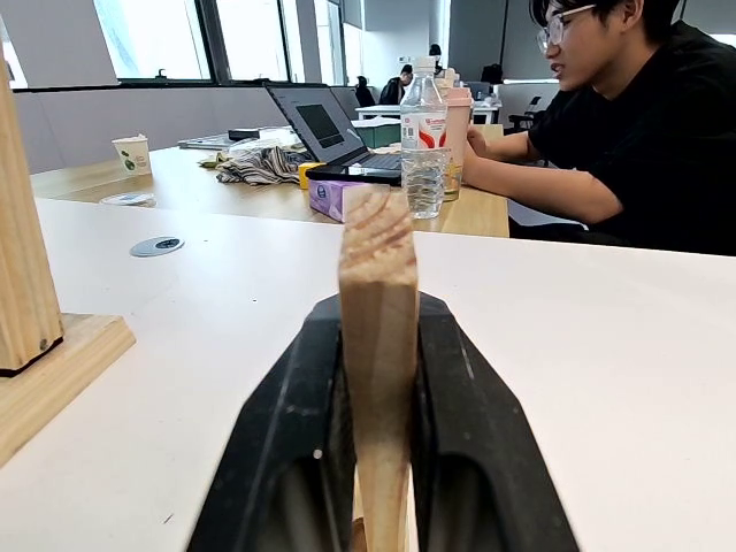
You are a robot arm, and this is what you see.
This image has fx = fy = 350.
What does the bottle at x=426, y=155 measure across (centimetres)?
6.5 centimetres or so.
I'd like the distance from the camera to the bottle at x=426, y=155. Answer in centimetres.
The camera is 52.3 centimetres from the bottle at x=426, y=155.
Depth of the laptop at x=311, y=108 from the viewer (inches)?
Its depth is about 35.2 inches.
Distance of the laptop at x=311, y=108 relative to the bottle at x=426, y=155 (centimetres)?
It comes to 51.3 centimetres.
